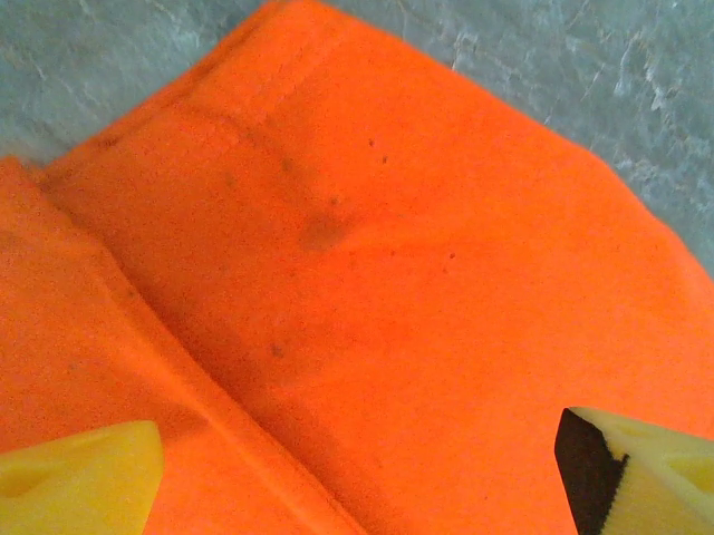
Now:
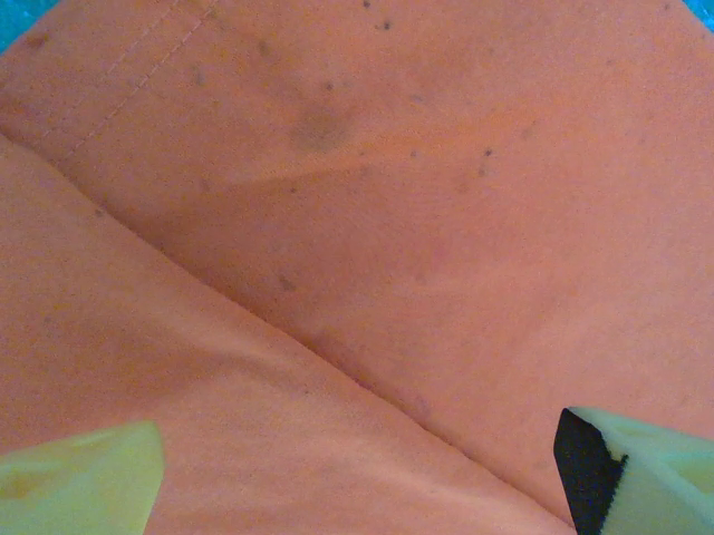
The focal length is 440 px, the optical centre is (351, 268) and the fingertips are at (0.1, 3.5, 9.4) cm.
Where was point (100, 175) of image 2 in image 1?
[139, 258]
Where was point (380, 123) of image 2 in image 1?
[369, 230]
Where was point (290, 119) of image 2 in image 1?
[299, 223]
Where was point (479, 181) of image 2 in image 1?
[442, 278]
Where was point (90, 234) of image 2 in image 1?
[120, 304]
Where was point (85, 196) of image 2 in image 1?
[124, 274]
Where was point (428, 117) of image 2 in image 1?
[408, 229]
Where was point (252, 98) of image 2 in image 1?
[272, 204]
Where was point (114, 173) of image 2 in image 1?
[150, 256]
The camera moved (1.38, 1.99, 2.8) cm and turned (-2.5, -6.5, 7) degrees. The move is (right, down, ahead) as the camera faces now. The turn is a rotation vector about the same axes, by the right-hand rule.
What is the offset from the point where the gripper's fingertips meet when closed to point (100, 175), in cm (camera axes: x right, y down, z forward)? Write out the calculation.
Match in image 1: (139, 258)
Lens distortion: small
With the camera's turn undone = (139, 258) rotated by (2.5, 6.5, -7) degrees = (197, 261)
Disparity in x = 197 − 100 = 97 px
Pixels from centre = 197 − 351 = -154 px
Depth = (focal length × move right − pixels from centre × move ahead) / disparity = (440 × 1.38 − (-154) × 2.8) / 97 = (607.2 − (-431.2)) / 97 = 1038.4 / 97 = 10.7 cm
Right of the camera = (x − centre x) × depth / focal length = (100 − 351) × 10.7 / 440 = -6.1 cm
Down from the camera = (y − centre y) × depth / focal length = (175 − 268) × 10.7 / 440 = -2.3 cm
Offset = (right, down, depth) − fingertips = (-6.1, -2.3, 10.7) − (0.1, 3.5, 9.4) = (-6.2, -5.8, 1.3) cm
Would closing now pinch that exact spot? no
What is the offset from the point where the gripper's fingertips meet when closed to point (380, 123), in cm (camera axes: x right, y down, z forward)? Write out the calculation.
Match in image 1: (369, 230)
Lens distortion: small
With the camera's turn undone = (369, 230) rotated by (2.5, 6.5, -7) degrees = (413, 205)
Disparity in y = 205 − 123 = 82 px
Pixels from centre = 205 − 268 = -63 px
Depth = (focal length × move down − pixels from centre × move ahead) / disparity = (440 × 1.99 − (-63) × 2.8) / 82 = (875.6 − (-176.4)) / 82 = 1052 / 82 = 12.8 cm
Right of the camera = (x − centre x) × depth / focal length = (380 − 351) × 12.8 / 440 = 0.8 cm
Down from the camera = (y − centre y) × depth / focal length = (123 − 268) × 12.8 / 440 = -4.2 cm
Offset = (right, down, depth) − fingertips = (0.8, -4.2, 12.8) − (0.1, 3.5, 9.4) = (0.7, -7.7, 3.4) cm
Would closing now pinch that exact spot? no
